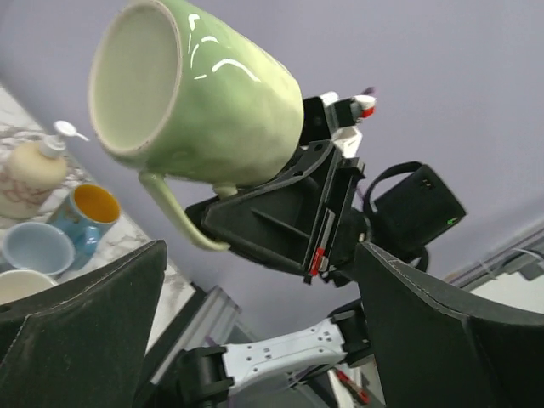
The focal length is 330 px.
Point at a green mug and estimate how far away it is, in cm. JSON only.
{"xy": [191, 102], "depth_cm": 14.0}
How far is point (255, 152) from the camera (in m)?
0.179
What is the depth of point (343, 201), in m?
0.247
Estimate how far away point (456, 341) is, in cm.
6.7
